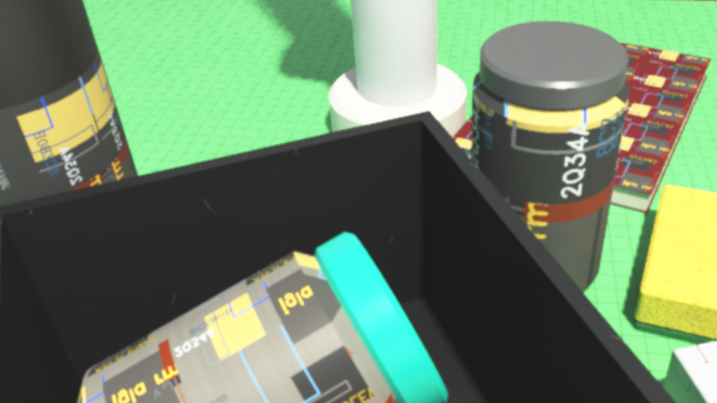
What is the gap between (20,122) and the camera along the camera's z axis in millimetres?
331

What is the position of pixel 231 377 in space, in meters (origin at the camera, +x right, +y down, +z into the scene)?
(-0.036, 0.051, 0.220)

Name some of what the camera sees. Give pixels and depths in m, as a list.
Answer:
- sponge (710, 268): 0.395 m
- jar (254, 399): 0.218 m

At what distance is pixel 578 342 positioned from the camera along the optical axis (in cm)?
25.9

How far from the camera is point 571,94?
344 millimetres

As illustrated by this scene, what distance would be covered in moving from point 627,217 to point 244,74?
0.36m

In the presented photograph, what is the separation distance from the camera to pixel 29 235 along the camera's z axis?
33.4 centimetres

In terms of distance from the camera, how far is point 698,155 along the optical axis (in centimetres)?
53.5

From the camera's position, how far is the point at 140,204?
34.3cm

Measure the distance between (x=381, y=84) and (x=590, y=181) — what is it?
0.21m

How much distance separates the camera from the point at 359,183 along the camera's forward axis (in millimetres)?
374

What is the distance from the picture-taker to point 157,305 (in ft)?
1.23

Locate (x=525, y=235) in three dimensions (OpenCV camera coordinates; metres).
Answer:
(0.065, 0.013, 0.290)
